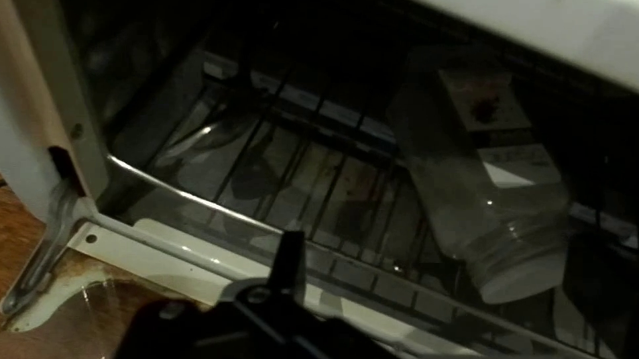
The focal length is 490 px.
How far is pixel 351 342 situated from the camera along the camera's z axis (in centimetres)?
9.0

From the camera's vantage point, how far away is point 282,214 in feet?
0.816

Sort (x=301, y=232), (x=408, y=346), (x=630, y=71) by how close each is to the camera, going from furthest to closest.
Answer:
(x=408, y=346) > (x=301, y=232) > (x=630, y=71)

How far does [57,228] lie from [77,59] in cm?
7.6

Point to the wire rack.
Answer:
(322, 197)

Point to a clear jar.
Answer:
[490, 201]

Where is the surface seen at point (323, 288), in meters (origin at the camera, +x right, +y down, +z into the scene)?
(0.002, 0.049, 0.218)

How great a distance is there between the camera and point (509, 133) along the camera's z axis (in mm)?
185

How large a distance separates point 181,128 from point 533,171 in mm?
177

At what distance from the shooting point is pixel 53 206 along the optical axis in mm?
199

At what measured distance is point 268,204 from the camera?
0.251 metres

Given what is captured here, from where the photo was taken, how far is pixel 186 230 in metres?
0.223

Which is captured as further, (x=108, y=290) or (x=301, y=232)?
(x=108, y=290)

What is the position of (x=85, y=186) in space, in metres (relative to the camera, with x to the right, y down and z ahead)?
(-0.093, 0.003, 0.200)

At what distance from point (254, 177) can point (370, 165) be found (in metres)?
0.066

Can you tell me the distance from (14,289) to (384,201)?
172 millimetres

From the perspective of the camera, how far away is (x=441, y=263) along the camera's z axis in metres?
0.251

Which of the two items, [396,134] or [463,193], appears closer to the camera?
[463,193]

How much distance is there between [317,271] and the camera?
23.4 centimetres

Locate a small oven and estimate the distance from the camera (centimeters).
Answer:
[583,16], 8.2 centimeters
